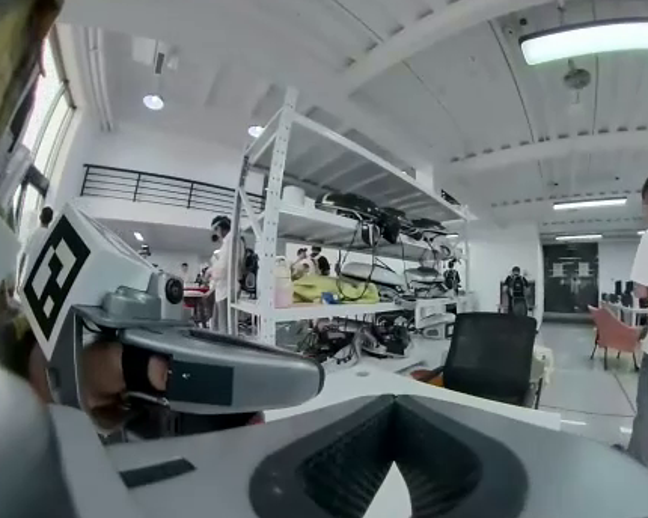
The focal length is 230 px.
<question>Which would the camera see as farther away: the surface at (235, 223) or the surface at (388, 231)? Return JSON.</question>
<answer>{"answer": "surface at (235, 223)"}</answer>
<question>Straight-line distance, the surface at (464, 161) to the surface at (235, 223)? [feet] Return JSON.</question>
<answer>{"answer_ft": 9.5}</answer>
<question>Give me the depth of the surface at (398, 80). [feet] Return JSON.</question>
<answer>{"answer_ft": 5.6}</answer>
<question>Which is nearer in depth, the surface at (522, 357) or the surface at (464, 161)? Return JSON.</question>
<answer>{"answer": "surface at (522, 357)"}</answer>
